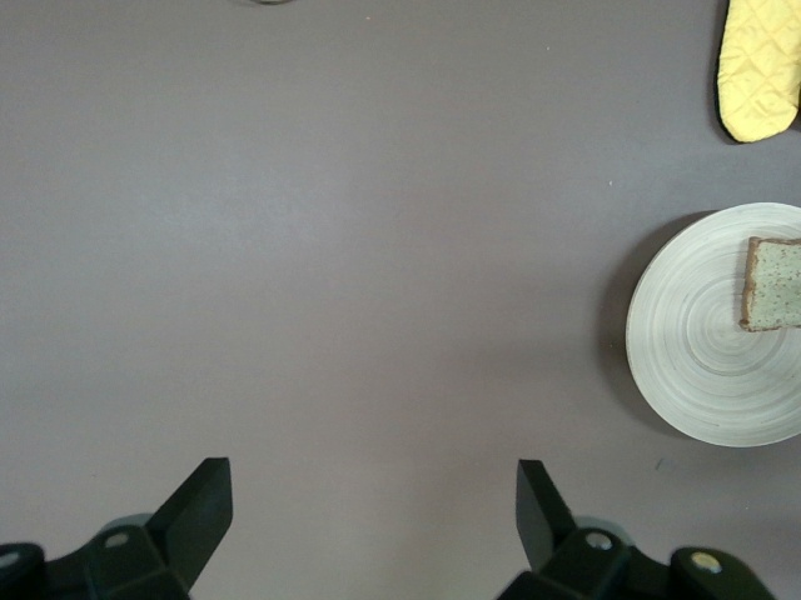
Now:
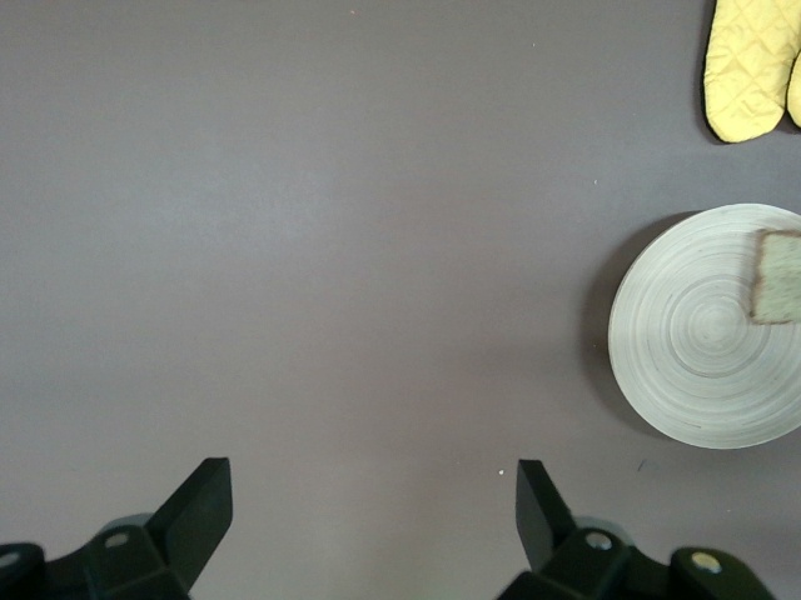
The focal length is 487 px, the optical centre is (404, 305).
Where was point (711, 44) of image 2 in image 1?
[724, 45]
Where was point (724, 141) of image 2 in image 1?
[738, 141]
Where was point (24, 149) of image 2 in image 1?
[45, 158]
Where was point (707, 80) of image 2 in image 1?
[721, 81]
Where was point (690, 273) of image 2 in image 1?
[706, 272]
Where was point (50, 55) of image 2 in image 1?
[70, 66]
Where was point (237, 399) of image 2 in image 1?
[256, 403]
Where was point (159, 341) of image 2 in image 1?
[179, 347]
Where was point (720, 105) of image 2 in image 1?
[734, 105]
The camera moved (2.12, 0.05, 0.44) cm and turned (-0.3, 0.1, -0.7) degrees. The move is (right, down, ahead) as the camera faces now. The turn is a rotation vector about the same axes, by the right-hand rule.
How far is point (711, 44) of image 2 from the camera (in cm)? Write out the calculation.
Match in image 1: (724, 45)
Lens distortion: small
Without the rotation = (724, 45) rotated by (0.3, -0.1, 0.7) degrees = (727, 46)
Shift in x = 727 - 711 = 16 px
Pixels from centre = 727 - 404 = 323 px
Depth = (focal length * move right - pixels from centre * move ahead) / shift = (487 * 2.12 - 323 * 0.44) / 16 = (1032.44 - 142.12) / 16 = 890.32 / 16 = 55.6 cm
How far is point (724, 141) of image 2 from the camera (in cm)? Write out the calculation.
Match in image 1: (738, 141)
Lens distortion: small
Without the rotation = (738, 141) rotated by (0.3, -0.1, 0.7) degrees = (739, 142)
Shift in x = 739 - 724 = 15 px
Pixels from centre = 739 - 404 = 335 px
Depth = (focal length * move right - pixels from centre * move ahead) / shift = (487 * 2.12 - 335 * 0.44) / 15 = (1032.44 - 147.4) / 15 = 885.04 / 15 = 59.0 cm
